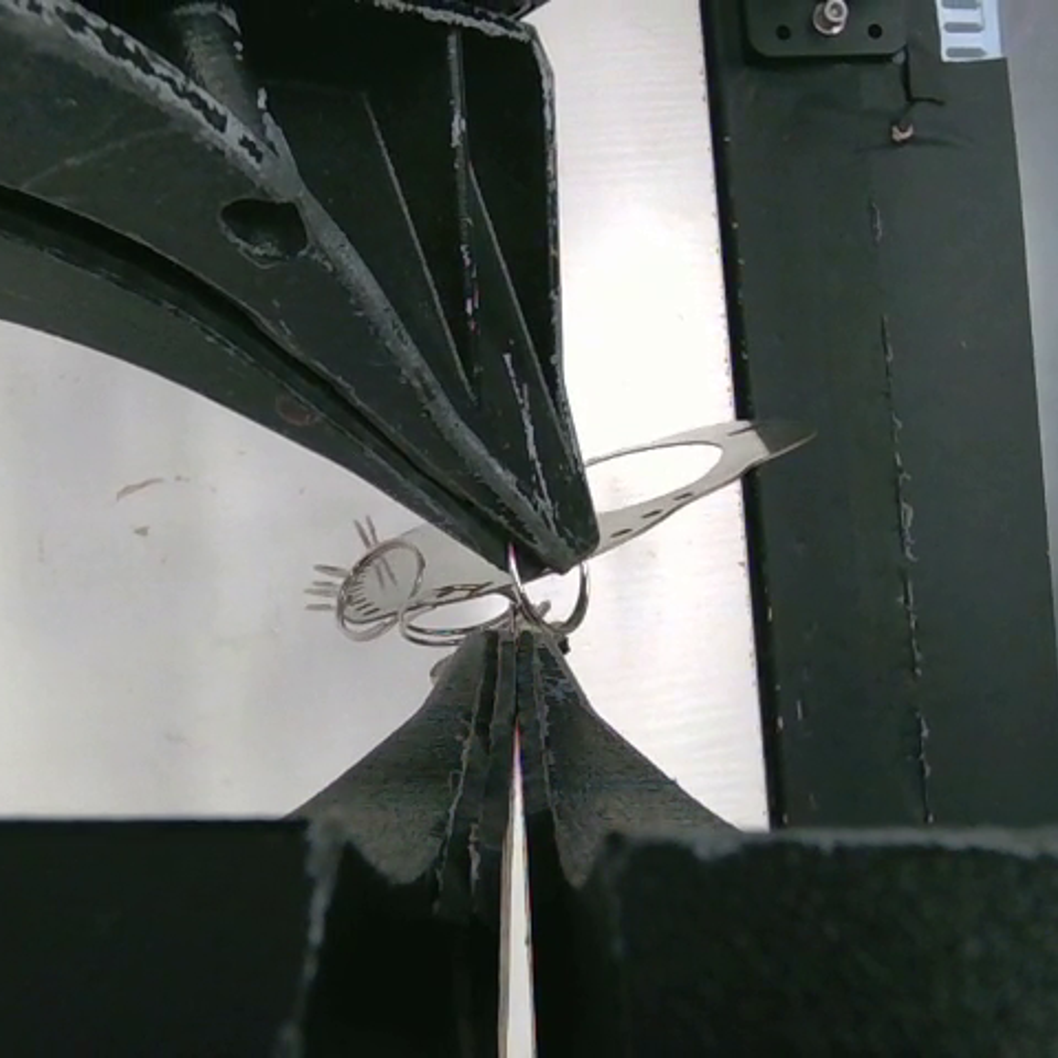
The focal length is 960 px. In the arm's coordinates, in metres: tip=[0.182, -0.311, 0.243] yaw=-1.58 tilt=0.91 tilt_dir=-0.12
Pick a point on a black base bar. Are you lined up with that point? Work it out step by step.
Black base bar: pixel (869, 188)
Where the gripper would land, going straight down: (452, 598)
Gap right in the picture ≈ 0.172 m
Gap up in the picture ≈ 0.169 m
Picture right, in the arm's axes = (cos(yaw), sin(yaw)) = (cos(-1.58), sin(-1.58)) = (-0.009, -1.000)
Picture up, in the arm's axes = (-sin(yaw), cos(yaw)) = (1.000, -0.009)
Move = gap right * picture right + gap up * picture up = 0.172 * (-0.009, -1.000) + 0.169 * (1.000, -0.009) = (0.167, -0.174) m
Target = tip + move = (0.182, -0.311) + (0.167, -0.174) = (0.349, -0.485) m
Distance to move = sqrt(0.167^2 + (-0.174)^2) = 0.241 m
Lined up (within 0.02 m)? 0.241 >= 0.02, so no
